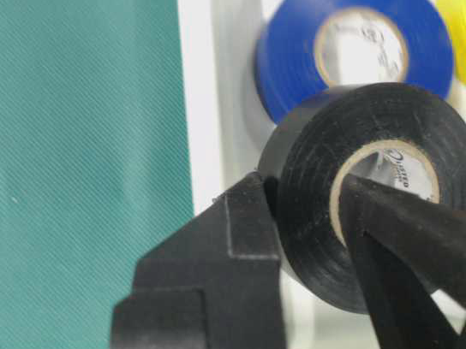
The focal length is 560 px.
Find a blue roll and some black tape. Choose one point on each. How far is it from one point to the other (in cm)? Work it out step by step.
Blue roll: at (364, 8), depth ≈ 22.5 cm
Black tape: at (318, 136), depth ≈ 15.1 cm
Gap in the image plane ≈ 6.7 cm
Depth gap = 22.5 - 15.1 = 7.4 cm
Distance = √(gap in the image plane² + depth gap²) = √(6.7² + 7.4²) = 10.0 cm
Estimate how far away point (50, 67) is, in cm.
22.2
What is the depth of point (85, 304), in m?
0.212
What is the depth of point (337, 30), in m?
0.222
